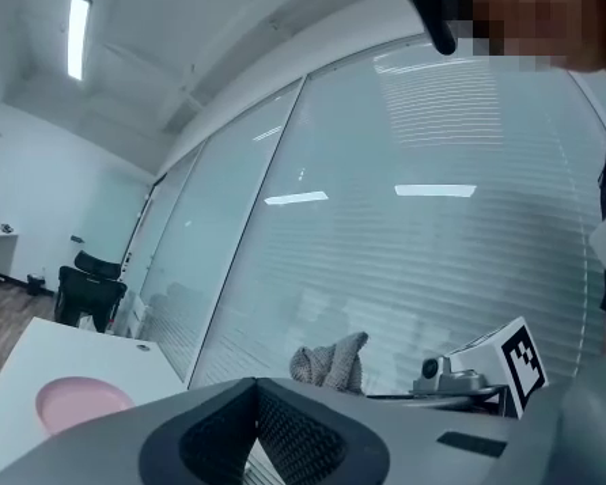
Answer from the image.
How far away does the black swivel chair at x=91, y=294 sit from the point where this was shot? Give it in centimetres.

Somewhere near 95.1 centimetres.

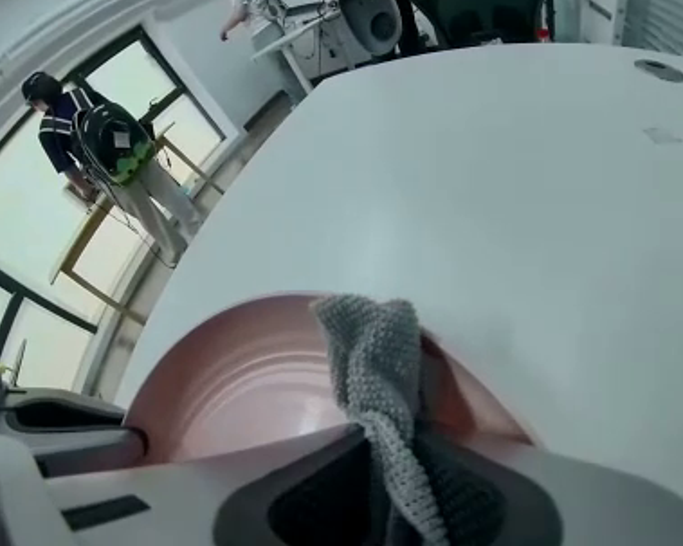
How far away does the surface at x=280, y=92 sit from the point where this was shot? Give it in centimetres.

Somewhere near 331.3 centimetres.

